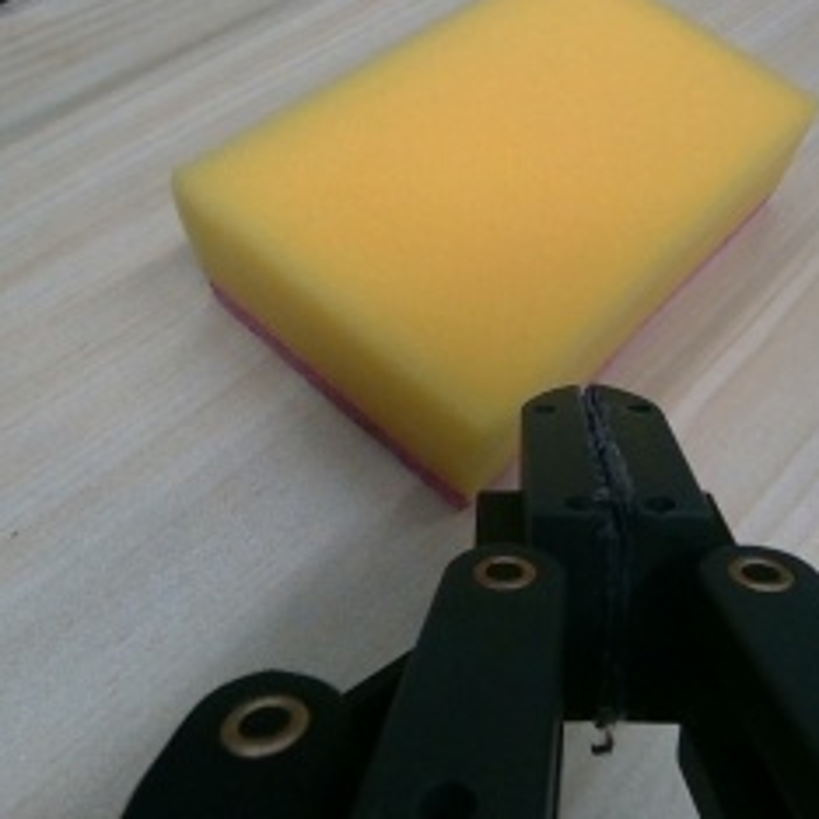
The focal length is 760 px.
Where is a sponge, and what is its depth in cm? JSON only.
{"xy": [453, 222], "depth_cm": 12.6}
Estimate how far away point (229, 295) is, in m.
0.14
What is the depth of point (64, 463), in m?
0.13
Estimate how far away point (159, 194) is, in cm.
15.9
